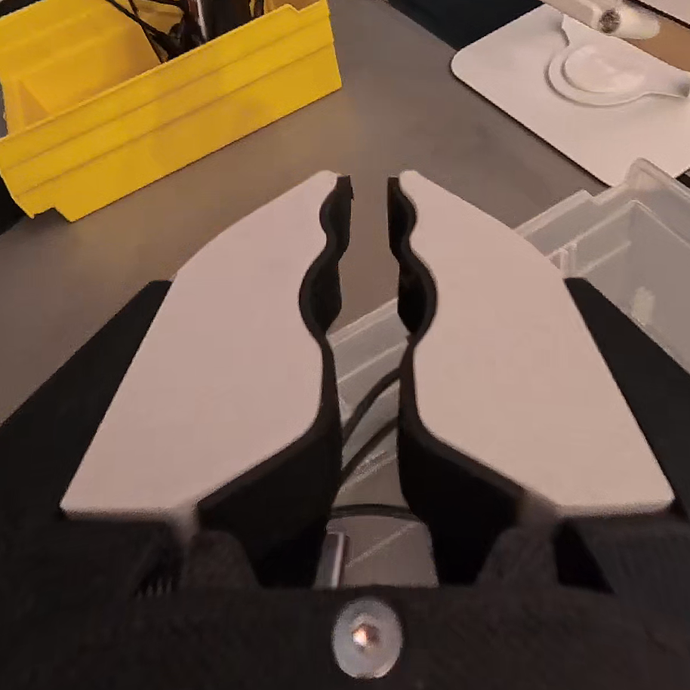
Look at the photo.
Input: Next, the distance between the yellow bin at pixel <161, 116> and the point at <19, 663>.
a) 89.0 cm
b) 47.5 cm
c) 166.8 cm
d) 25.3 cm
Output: b) 47.5 cm
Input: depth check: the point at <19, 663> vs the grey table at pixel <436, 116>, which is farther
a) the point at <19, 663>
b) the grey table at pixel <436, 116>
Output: b) the grey table at pixel <436, 116>
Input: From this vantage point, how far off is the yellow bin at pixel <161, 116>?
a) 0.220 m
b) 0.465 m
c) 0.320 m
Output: b) 0.465 m
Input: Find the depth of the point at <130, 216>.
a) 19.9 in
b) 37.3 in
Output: a) 19.9 in
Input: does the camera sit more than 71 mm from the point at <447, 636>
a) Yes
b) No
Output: b) No
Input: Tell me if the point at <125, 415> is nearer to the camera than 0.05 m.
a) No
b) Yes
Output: a) No
